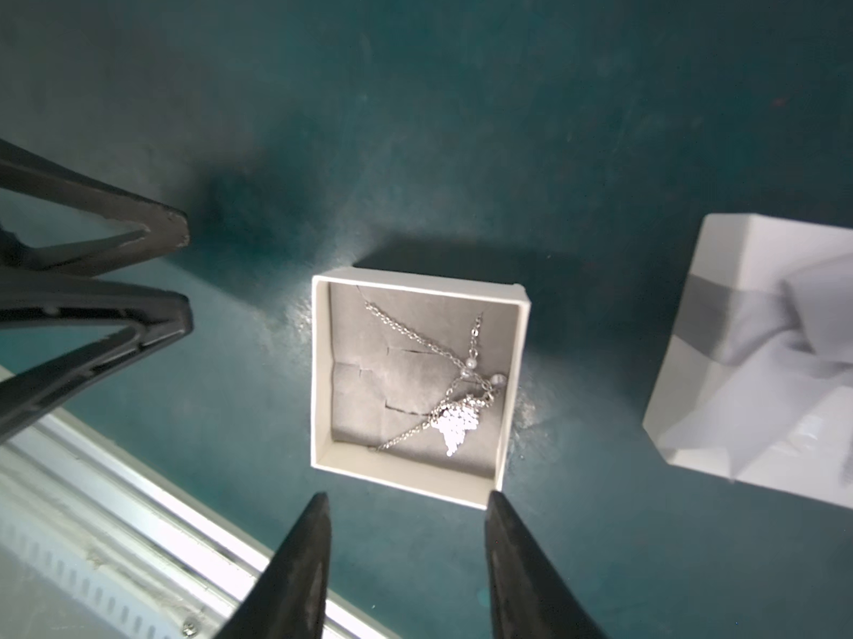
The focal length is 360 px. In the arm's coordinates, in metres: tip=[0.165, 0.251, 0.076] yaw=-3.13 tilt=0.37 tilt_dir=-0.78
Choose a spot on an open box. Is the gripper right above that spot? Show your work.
Open box: pixel (409, 479)
Spot straight below the gripper: (439, 410)
Error right in the image ~ -0.011 m
Error up in the image ~ -0.027 m
Image right, in the arm's axes = (cos(yaw), sin(yaw)) = (cos(-3.13), sin(-3.13)) = (-1.000, -0.012)
Image up, in the arm's axes = (-sin(yaw), cos(yaw)) = (0.012, -1.000)
Move = error right * image right + error up * image up = -0.011 * (-1.000, -0.012) + (-0.027) * (0.012, -1.000) = (0.011, 0.027) m
Goal = tip + move = (0.165, 0.251) + (0.011, 0.027) = (0.176, 0.278) m
Distance to move = sqrt(0.011**2 + 0.027**2) = 0.029 m
Lined up (within 0.02 m)? 0.029 >= 0.02, so no
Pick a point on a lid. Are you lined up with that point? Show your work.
Lid: pixel (767, 385)
Spot straight below the gripper: (439, 410)
Error right in the image ~ 0.096 m
Error up in the image ~ 0.029 m
Image right, in the arm's axes = (cos(yaw), sin(yaw)) = (cos(-3.13), sin(-3.13)) = (-1.000, -0.012)
Image up, in the arm's axes = (-sin(yaw), cos(yaw)) = (0.012, -1.000)
Move = error right * image right + error up * image up = 0.096 * (-1.000, -0.012) + 0.029 * (0.012, -1.000) = (-0.096, -0.030) m
Goal = tip + move = (0.165, 0.251) + (-0.096, -0.030) = (0.069, 0.221) m
Distance to move = sqrt((-0.096)**2 + (-0.030)**2) = 0.101 m
Lined up (within 0.02 m)? 0.101 >= 0.02, so no
